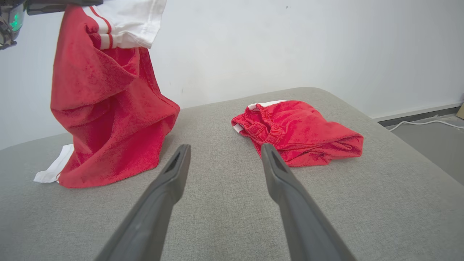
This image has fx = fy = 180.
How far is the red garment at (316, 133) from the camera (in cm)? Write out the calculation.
Actual size ~ 18.3 cm
Opposite edges: (240, 133), (358, 133)
Apparent size = 358 - 240 = 118 px
Distance = focal length * actual size / apparent size = 180 * 18.3 / 118 = 27.9 cm
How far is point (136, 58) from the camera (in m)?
0.23
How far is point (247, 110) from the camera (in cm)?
33.5
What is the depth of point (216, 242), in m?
0.20
